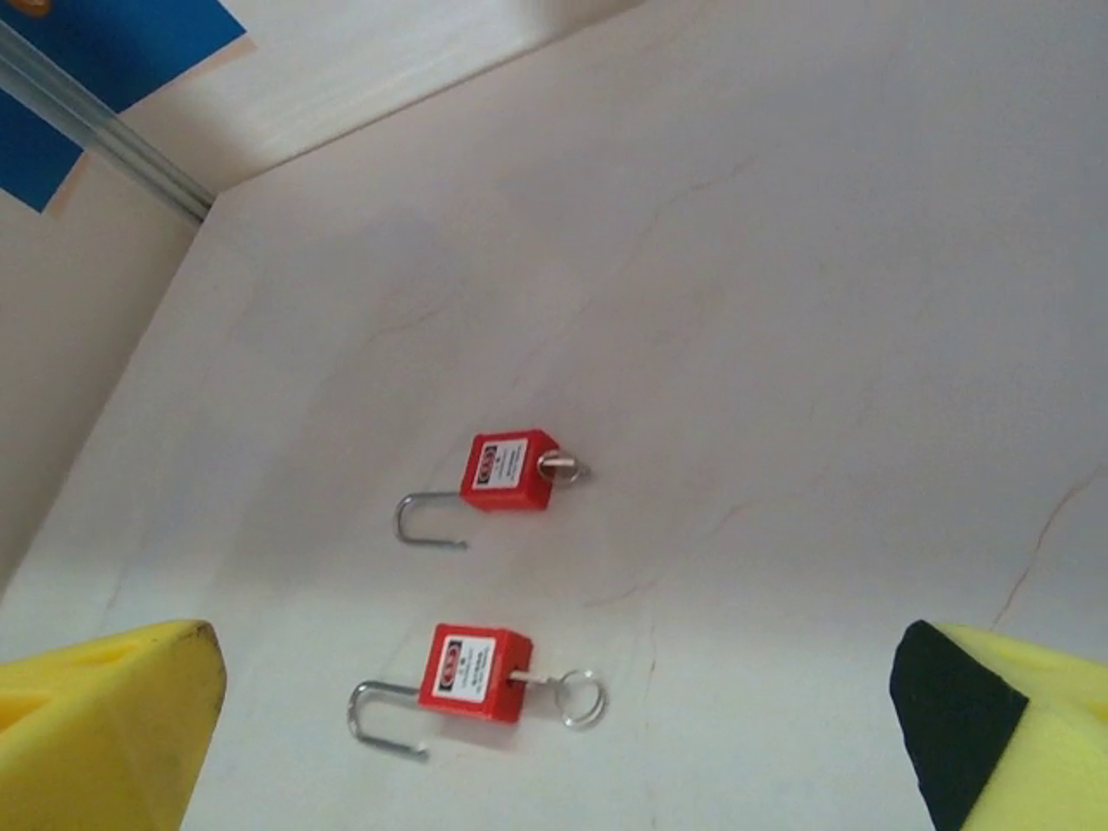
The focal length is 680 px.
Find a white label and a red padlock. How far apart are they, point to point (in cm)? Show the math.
White label: pixel (468, 657), depth: about 31.2 cm
Red padlock: pixel (513, 468), depth: about 35.0 cm
Offset across the image: about 8.6 cm
Depth offset = 35.0 - 31.2 = 3.8 cm
Total distance = sqrt(offset across the image^2 + depth offset^2) = sqrt(8.6^2 + 3.8^2) = 9.4 cm
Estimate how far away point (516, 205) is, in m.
0.499
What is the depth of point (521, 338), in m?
0.428
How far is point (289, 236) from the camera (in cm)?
68.2
